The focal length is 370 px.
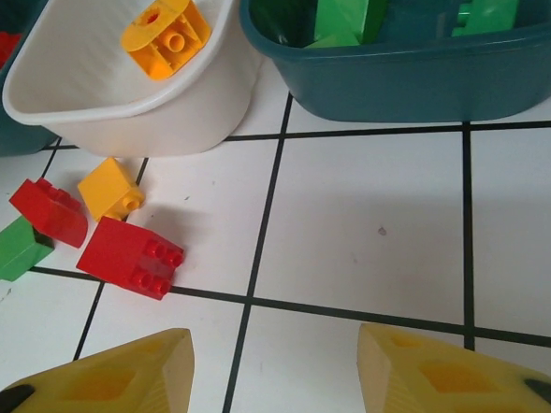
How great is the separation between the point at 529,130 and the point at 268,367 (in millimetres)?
167

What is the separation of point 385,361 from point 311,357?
101 mm

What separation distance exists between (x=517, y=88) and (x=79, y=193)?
272 mm

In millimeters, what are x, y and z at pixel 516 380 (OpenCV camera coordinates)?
(41, 30, 63)

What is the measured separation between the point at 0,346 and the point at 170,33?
0.24m

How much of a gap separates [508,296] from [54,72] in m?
0.31

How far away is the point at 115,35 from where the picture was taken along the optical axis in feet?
1.02

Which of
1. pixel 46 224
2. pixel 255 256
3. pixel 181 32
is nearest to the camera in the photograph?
pixel 255 256

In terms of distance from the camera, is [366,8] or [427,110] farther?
[366,8]

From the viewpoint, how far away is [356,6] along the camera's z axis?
211 mm

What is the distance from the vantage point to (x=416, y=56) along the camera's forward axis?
0.459ft

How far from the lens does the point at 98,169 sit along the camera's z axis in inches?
9.68

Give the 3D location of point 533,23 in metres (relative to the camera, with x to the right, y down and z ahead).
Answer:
(0.136, -0.096, 0.198)

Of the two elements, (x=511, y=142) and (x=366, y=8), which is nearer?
(x=511, y=142)

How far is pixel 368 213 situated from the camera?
187 millimetres

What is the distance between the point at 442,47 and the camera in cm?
13.4

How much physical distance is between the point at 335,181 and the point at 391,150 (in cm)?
3.3

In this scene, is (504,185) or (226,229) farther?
(226,229)

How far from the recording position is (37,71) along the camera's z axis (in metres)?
0.25

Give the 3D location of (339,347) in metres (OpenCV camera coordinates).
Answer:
(0.028, 0.063, 0.164)

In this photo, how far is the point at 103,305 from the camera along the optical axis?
0.708 feet

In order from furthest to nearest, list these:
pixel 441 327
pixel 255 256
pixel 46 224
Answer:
pixel 46 224, pixel 255 256, pixel 441 327

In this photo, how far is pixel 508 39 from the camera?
12.7 centimetres
